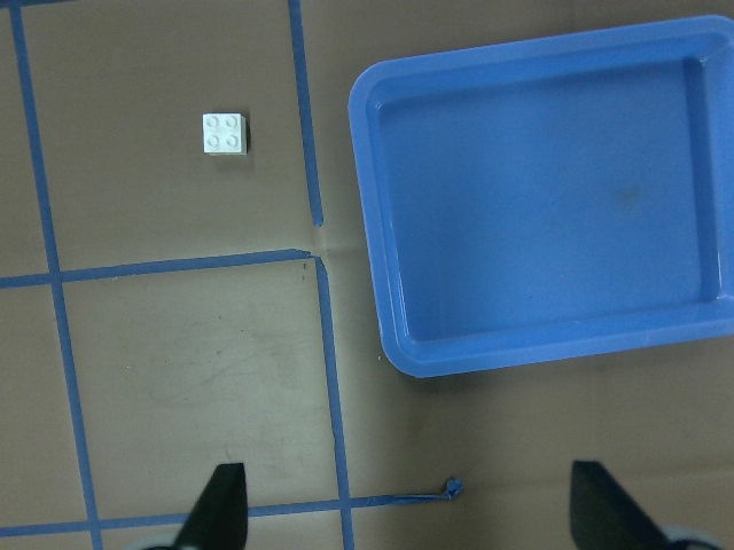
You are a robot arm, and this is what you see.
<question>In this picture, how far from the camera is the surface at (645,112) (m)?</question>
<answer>0.463 m from the camera.</answer>
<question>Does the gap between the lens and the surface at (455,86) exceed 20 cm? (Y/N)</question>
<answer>Y.</answer>
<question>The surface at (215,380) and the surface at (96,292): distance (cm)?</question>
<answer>About 13.3 cm, straight-line.</answer>
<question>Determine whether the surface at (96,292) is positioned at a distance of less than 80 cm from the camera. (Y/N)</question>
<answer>Y.</answer>
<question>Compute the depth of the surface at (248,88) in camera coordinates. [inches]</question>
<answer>Its depth is about 18.3 in.</answer>
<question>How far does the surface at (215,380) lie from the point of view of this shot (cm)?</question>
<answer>49.2 cm from the camera.</answer>
